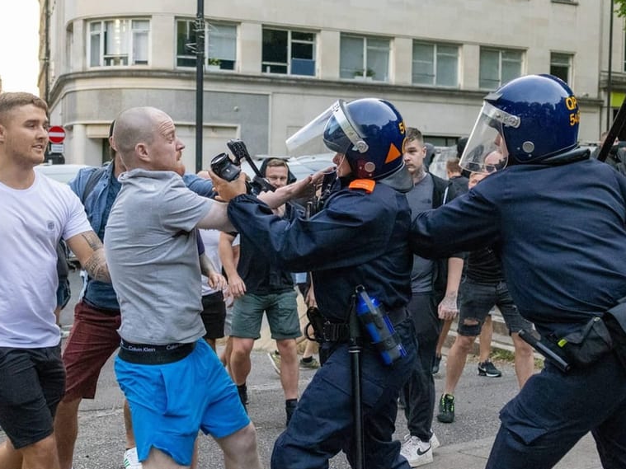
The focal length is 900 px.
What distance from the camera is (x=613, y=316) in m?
3.09

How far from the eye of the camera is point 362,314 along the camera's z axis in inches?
132

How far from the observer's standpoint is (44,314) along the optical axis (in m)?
3.89

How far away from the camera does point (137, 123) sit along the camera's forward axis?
11.8ft

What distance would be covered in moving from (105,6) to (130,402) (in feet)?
85.1

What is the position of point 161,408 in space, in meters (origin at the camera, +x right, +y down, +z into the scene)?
(-0.59, 0.68, 3.53)

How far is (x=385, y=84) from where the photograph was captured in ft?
97.5

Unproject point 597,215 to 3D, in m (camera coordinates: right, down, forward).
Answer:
(1.00, -0.07, 3.17)

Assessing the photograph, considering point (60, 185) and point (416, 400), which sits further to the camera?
point (416, 400)

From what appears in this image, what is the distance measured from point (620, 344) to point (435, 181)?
3.05 metres

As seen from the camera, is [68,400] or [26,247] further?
[68,400]

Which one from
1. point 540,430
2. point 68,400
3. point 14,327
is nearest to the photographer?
point 540,430

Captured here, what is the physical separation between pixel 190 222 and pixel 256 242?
0.29 meters

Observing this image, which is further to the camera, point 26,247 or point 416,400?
point 416,400

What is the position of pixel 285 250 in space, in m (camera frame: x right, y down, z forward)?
(-0.10, 0.06, 3.30)

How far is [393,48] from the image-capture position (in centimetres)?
2994

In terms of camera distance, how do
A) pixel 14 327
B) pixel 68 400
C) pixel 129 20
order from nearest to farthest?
pixel 14 327 → pixel 68 400 → pixel 129 20

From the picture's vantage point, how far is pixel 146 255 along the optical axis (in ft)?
11.5

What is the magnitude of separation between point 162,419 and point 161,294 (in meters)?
0.49

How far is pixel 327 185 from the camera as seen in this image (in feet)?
12.3

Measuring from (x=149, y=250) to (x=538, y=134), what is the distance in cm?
153

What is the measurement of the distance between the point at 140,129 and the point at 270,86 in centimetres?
2495

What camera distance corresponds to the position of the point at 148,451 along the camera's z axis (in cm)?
349
